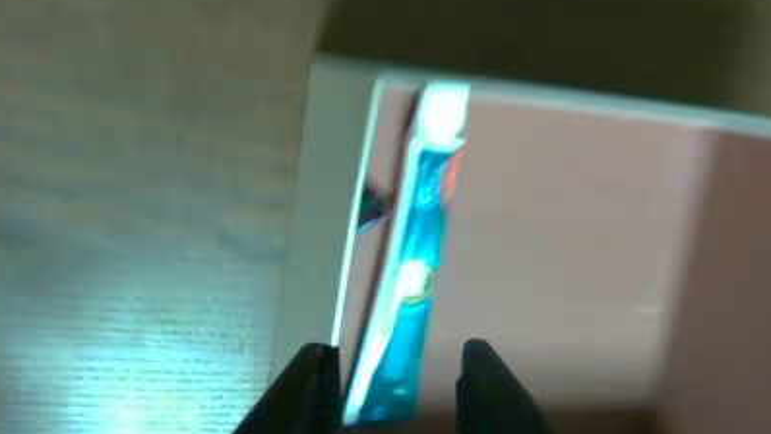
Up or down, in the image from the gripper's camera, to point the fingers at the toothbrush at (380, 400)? Down.
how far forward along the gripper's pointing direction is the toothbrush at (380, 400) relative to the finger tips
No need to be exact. About 5 inches.
